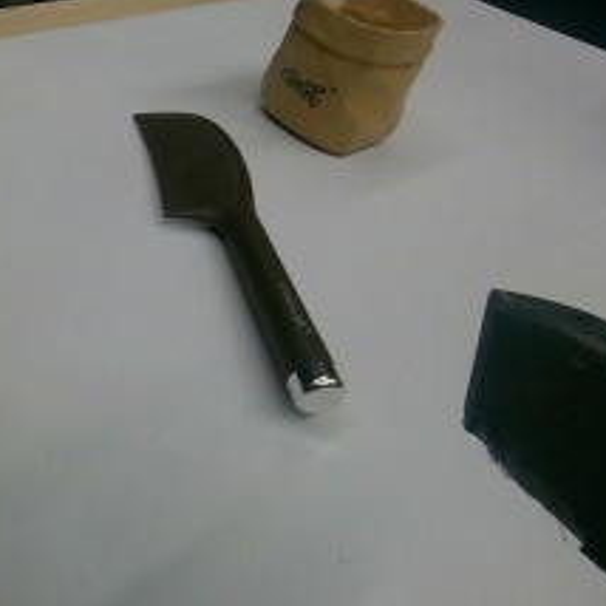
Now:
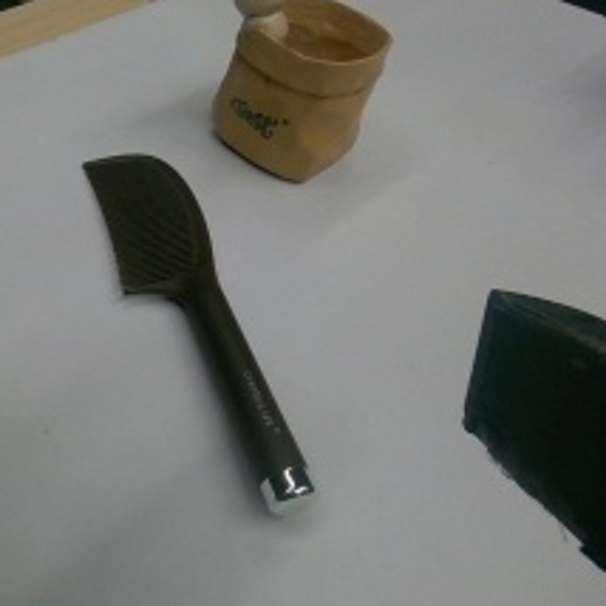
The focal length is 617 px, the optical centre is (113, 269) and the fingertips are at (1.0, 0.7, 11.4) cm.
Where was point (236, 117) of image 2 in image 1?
[285, 88]
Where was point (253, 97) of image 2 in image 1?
[304, 65]
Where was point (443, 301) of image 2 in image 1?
[469, 270]
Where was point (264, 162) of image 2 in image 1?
[308, 134]
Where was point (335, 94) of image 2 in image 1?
[384, 64]
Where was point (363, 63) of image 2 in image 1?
[414, 36]
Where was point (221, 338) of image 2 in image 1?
[257, 256]
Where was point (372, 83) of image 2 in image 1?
[420, 61]
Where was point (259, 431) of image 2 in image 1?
[290, 331]
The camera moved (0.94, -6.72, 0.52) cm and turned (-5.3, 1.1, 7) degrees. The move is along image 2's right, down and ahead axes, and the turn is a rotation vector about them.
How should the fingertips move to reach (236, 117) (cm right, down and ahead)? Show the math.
Same point in image 1: (285, 88)
Lens distortion: small
With the camera's turn undone = (285, 88) rotated by (5.3, -1.1, -7) degrees = (250, 6)
Disparity in y = 6 - 117 = -111 px
Pixels from centre = 6 - 269 = -263 px
Depth = (focal length * move down - pixels from centre * move ahead) / disparity = (617 * (-6.72) - (-263) * 0.52) / (-111) = (-4146.24 - (-136.76)) / (-111) = -4009.48 / (-111) = 36.1 cm
Right of the camera = (x - centre x) * depth / focal length = (236 - 113) * 36.1 / 617 = 7.2 cm
Down from the camera = (y - centre y) * depth / focal length = (117 - 269) * 36.1 / 617 = -8.9 cm
Offset = (right, down, depth) - fingertips = (7.2, -8.9, 36.1) - (1.0, 0.7, 11.4) = (6.2, -9.6, 24.7) cm
Between the fingers? no
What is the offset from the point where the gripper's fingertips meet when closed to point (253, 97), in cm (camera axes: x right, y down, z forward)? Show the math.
Same point in image 1: (304, 65)
Lens distortion: small
With the camera's turn undone = (304, 65) rotated by (5.3, -1.1, -7) degrees = (267, -21)
Disparity in y = -21 - 97 = -118 px
Pixels from centre = -21 - 269 = -290 px
Depth = (focal length * move down - pixels from centre * move ahead) / disparity = (617 * (-6.72) - (-290) * 0.52) / (-118) = (-4146.24 - (-150.8)) / (-118) = -3995.44 / (-118) = 33.9 cm
Right of the camera = (x - centre x) * depth / focal length = (253 - 113) * 33.9 / 617 = 7.7 cm
Down from the camera = (y - centre y) * depth / focal length = (97 - 269) * 33.9 / 617 = -9.5 cm
Offset = (right, down, depth) - fingertips = (7.7, -9.5, 33.9) - (1.0, 0.7, 11.4) = (6.7, -10.2, 22.5) cm
Between the fingers? no
